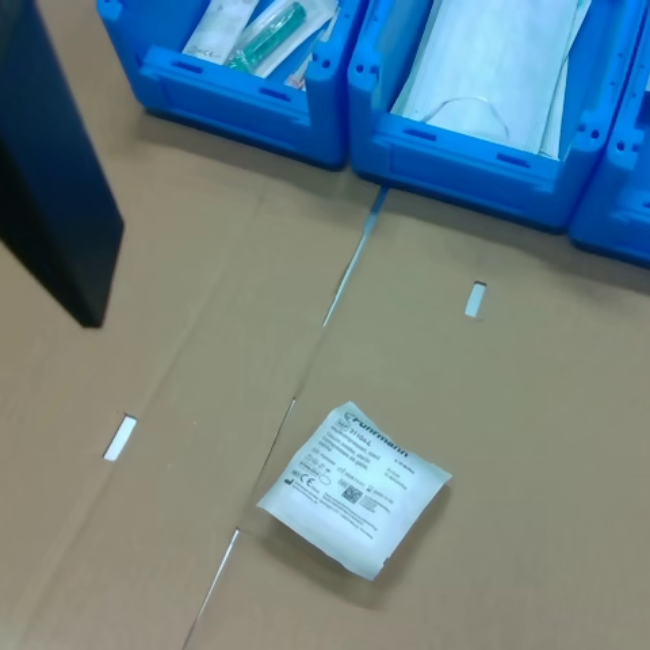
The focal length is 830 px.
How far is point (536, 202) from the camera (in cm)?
52.3
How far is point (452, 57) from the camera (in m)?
0.59
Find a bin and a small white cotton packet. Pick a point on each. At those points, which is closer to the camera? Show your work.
Bin: at (272, 115), depth: about 52.9 cm
Small white cotton packet: at (351, 490), depth: about 42.4 cm
Compare the depths: 42.4 < 52.9
Answer: small white cotton packet
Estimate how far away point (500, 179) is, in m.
0.51
